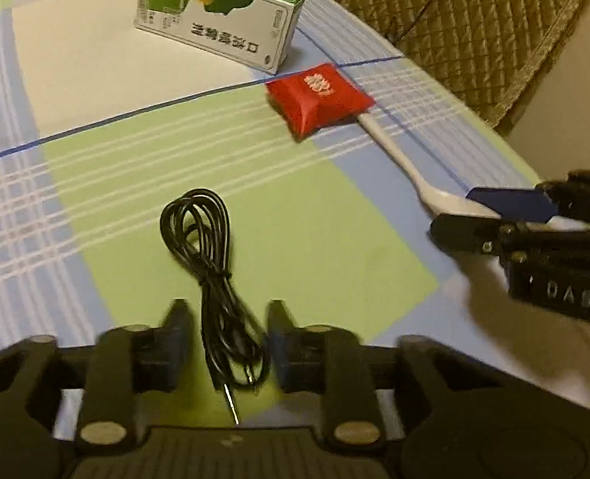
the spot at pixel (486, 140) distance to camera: 319 mm.
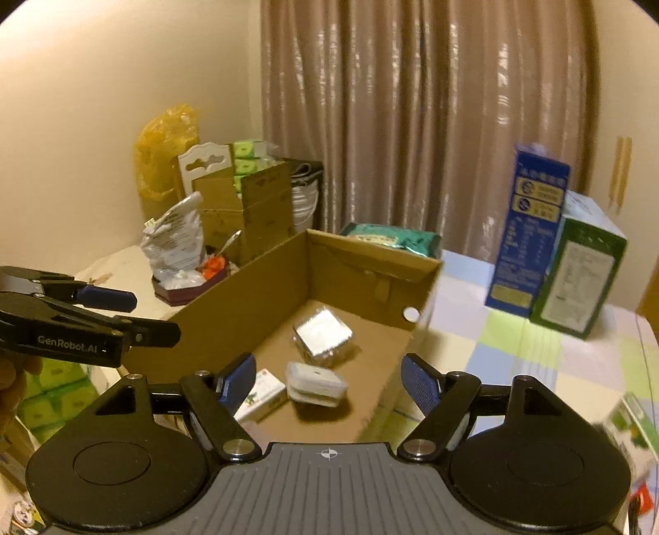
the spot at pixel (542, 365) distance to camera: 379 mm.
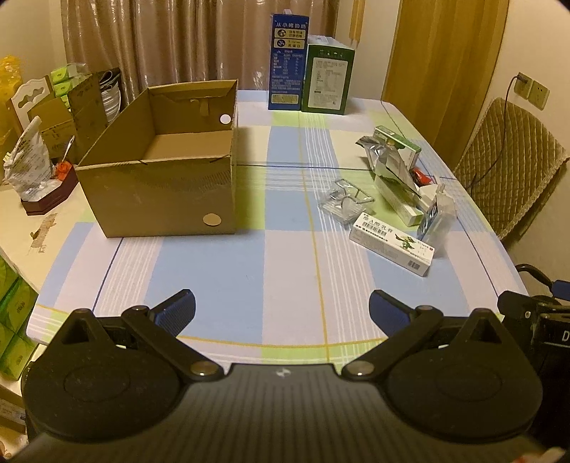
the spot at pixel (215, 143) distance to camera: 538 mm.
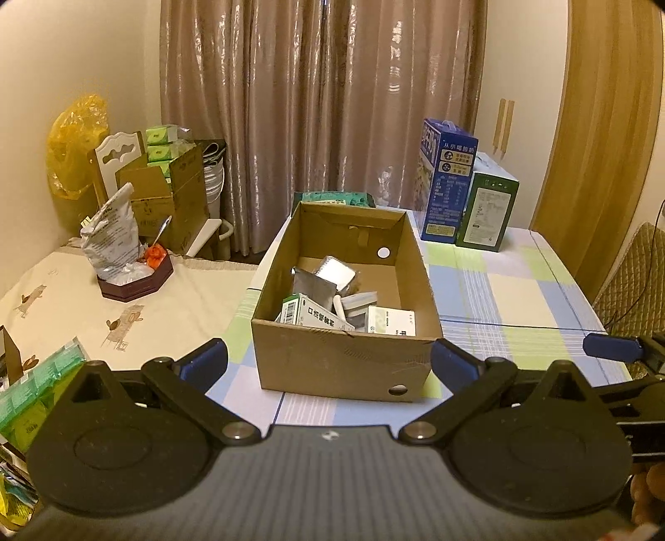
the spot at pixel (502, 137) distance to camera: 1057 mm.
